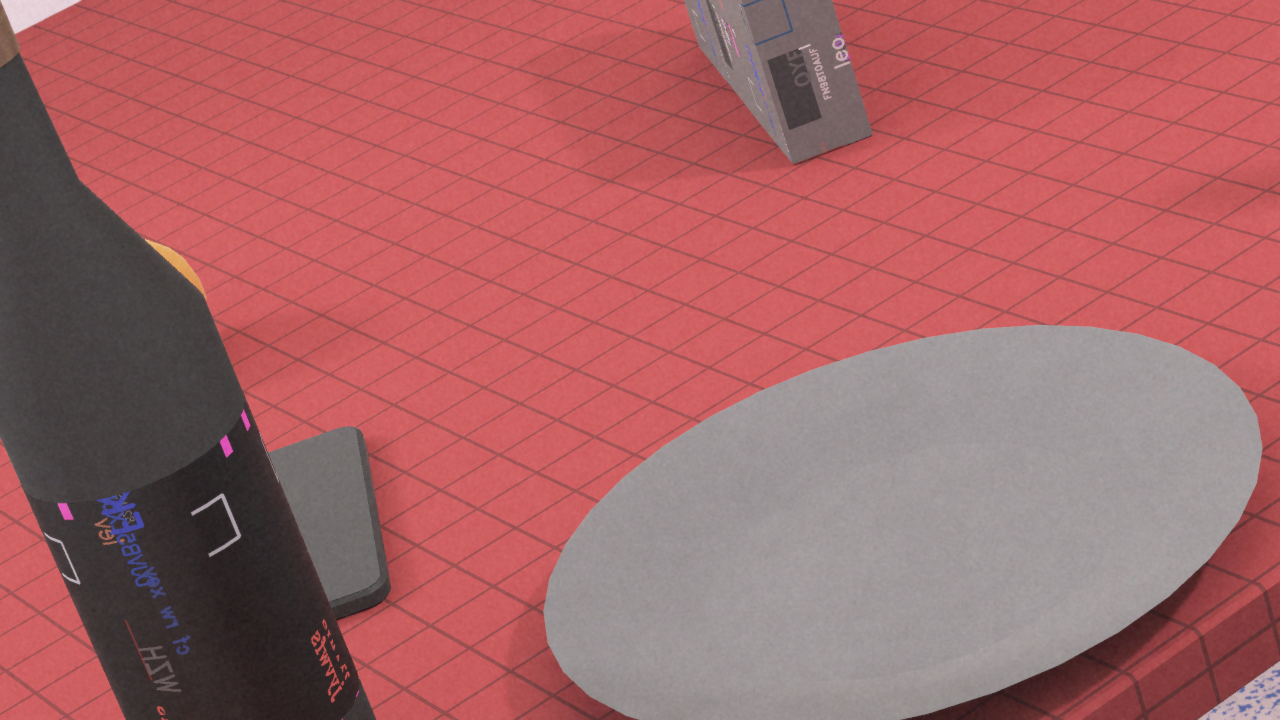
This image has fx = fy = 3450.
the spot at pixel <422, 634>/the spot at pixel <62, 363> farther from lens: spot at pixel <422, 634>
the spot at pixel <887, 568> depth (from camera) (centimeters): 117.8
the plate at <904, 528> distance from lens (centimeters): 119.9
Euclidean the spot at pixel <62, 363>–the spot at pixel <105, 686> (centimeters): 26.3
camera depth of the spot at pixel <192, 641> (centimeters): 109.1
